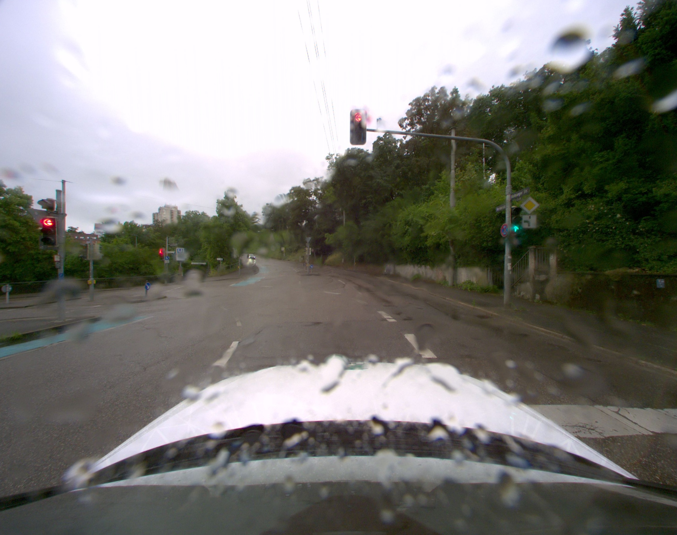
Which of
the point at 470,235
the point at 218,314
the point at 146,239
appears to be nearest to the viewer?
the point at 218,314

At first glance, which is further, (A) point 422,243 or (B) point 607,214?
(A) point 422,243

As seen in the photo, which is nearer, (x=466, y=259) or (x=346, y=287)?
(x=466, y=259)

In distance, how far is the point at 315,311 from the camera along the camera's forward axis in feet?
27.7

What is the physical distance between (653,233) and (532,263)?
340 centimetres

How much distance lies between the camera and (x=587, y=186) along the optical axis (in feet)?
23.4

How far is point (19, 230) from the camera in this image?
2050cm

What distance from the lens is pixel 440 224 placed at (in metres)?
15.7

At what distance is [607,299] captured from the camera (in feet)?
22.4

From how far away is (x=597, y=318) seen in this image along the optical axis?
257 inches

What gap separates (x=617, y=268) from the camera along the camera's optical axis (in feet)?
21.8

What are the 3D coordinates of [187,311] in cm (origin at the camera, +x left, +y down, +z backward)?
(568, 164, -927)

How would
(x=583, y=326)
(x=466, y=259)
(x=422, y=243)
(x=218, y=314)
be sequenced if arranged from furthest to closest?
1. (x=422, y=243)
2. (x=466, y=259)
3. (x=218, y=314)
4. (x=583, y=326)

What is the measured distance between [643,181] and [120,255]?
33.2m

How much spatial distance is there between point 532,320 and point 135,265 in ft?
99.1

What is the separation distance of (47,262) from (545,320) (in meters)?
33.9

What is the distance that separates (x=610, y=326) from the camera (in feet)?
18.7

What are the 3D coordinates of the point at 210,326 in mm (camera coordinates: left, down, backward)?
(3465, 1572, -6613)

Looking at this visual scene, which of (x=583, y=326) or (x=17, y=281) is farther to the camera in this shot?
(x=17, y=281)

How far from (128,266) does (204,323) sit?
23.0m

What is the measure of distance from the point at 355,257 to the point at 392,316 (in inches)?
1034

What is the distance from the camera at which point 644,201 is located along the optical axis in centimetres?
634

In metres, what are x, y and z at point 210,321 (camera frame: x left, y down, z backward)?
(3.83, 1.58, -7.33)
